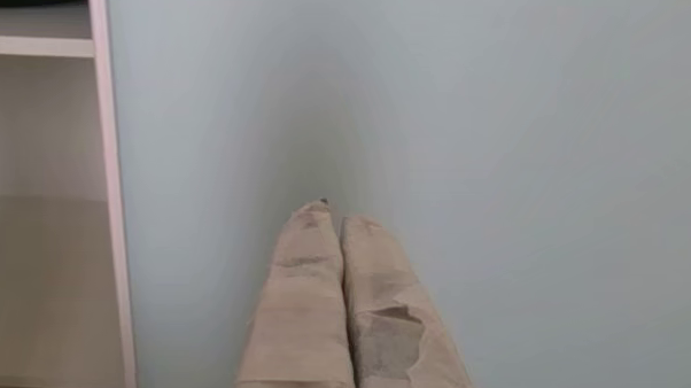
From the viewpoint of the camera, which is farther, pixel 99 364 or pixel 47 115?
pixel 47 115

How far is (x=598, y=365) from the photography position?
833 mm

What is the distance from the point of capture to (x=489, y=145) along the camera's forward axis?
0.69 m

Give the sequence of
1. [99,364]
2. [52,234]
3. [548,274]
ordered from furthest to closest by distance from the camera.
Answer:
[52,234] > [99,364] > [548,274]

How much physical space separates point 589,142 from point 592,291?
0.17 metres

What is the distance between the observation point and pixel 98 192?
1.27 metres

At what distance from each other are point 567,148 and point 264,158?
10.83 inches

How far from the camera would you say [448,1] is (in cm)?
62.8

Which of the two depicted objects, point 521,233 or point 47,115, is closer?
point 521,233

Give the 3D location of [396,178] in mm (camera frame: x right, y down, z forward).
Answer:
(45, -12, 704)

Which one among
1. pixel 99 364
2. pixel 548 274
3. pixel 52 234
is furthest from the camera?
pixel 52 234

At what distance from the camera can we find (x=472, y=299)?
0.78 m

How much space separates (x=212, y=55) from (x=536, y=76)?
27.7 cm

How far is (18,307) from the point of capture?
103.5cm

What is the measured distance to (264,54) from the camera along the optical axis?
0.64 m

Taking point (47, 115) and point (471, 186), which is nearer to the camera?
point (471, 186)

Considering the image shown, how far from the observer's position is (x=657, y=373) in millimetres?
844

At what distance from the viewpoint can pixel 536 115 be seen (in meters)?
0.68

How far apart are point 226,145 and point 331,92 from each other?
0.11 m

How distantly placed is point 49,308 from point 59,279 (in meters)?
0.07

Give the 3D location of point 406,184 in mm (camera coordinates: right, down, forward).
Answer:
(55, -7, 707)

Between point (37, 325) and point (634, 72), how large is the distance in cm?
81.3

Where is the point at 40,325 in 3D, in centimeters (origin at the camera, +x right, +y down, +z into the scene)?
(-43.7, 18.7, 100.5)
